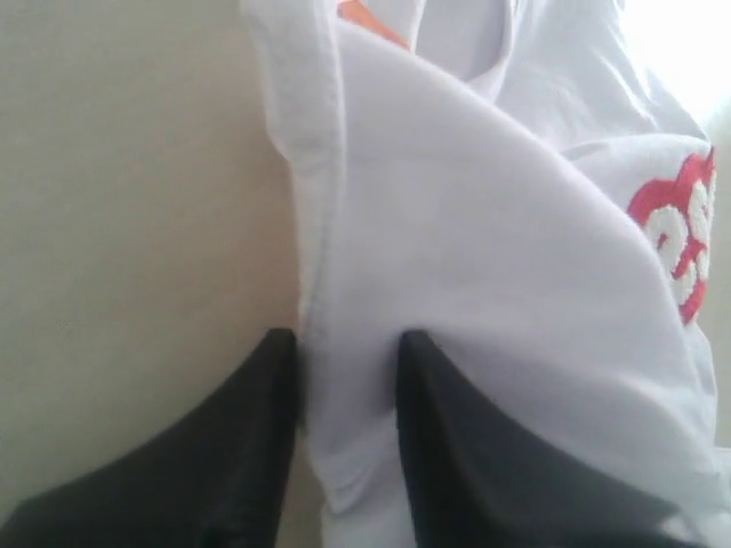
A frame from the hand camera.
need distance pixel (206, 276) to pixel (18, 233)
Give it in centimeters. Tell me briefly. Straight-line distance, pixel (206, 276) to pixel (18, 233): 4.0 cm.
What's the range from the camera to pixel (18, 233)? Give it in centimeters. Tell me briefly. Pixel (18, 233) appears at a camera distance of 11.6 cm.
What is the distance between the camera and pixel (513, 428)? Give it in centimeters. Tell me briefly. Seen from the camera, pixel (513, 428) lies at a depth of 8.1 cm.
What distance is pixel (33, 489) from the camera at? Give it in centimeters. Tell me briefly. The range from the camera to pixel (33, 489) is 10.8 cm.
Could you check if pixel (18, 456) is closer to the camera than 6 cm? no
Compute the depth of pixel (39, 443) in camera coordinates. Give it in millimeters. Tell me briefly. Pixel (39, 443) has a depth from the camera of 110 mm.
